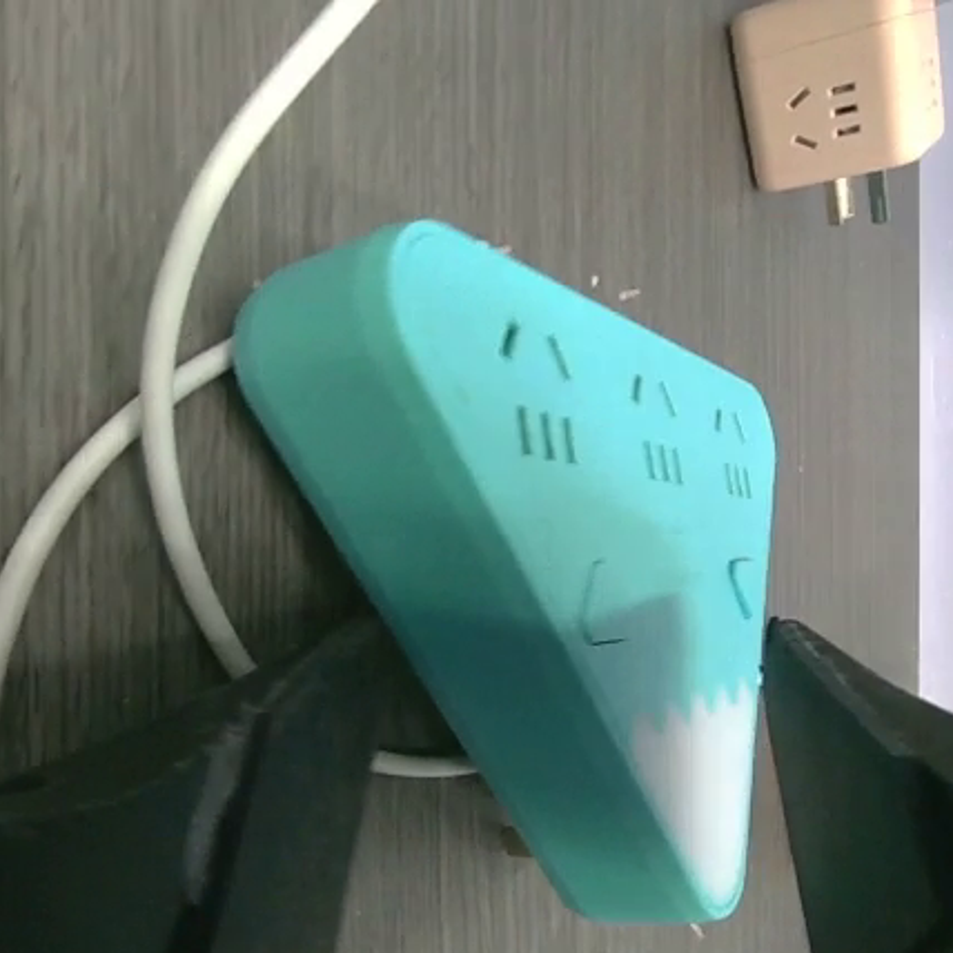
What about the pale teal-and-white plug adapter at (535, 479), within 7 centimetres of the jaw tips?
yes

